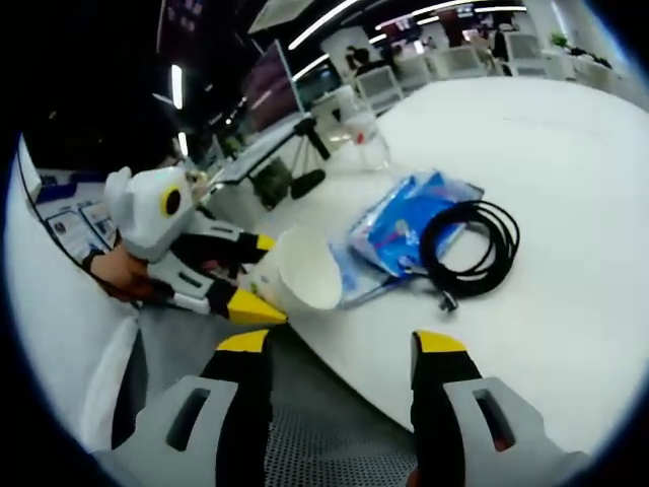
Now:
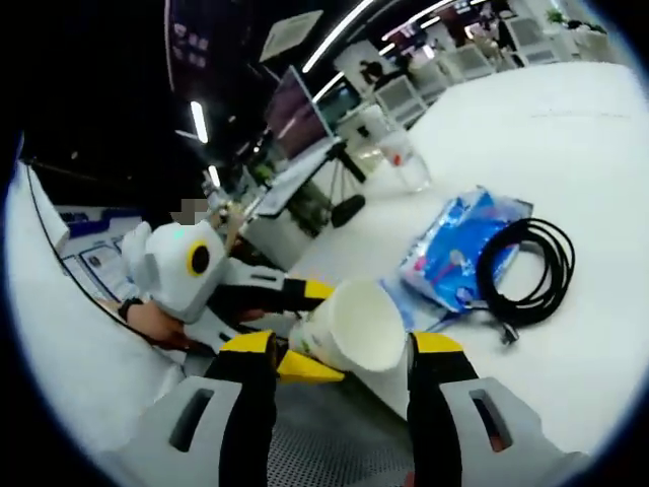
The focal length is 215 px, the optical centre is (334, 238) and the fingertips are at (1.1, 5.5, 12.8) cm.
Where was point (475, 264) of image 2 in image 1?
[419, 235]
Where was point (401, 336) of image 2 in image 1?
[338, 282]
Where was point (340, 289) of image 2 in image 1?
[283, 233]
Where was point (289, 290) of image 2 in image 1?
[243, 242]
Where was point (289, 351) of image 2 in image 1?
[238, 290]
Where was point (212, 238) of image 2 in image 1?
[184, 186]
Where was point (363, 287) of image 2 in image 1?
[306, 236]
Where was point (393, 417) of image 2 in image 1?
[332, 375]
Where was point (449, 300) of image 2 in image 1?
[391, 265]
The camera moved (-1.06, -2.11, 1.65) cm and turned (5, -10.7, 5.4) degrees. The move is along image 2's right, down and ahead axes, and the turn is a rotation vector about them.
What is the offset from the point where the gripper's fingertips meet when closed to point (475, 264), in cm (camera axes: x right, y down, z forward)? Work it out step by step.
In image 1: (419, 235)
Lens distortion: too large to triangulate
Depth ≈ 18.7 cm
Right of the camera ≈ 14.6 cm
Down from the camera ≈ 2.7 cm
From the fingertips = (right, down, depth) − fingertips = (14.6, 2.7, 18.7) − (1.1, 5.5, 12.8) = (13.5, -2.8, 5.9) cm
Between the fingers? no
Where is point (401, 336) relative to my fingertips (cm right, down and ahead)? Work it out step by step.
In image 1: (338, 282)
Lens distortion: too large to triangulate
Depth ≈ 14.5 cm
Right of the camera ≈ 5.1 cm
Down from the camera ≈ 7.4 cm
From the fingertips = (right, down, depth) − fingertips = (5.1, 7.4, 14.5) − (1.1, 5.5, 12.8) = (4.0, 1.9, 1.7) cm
Between the fingers? no
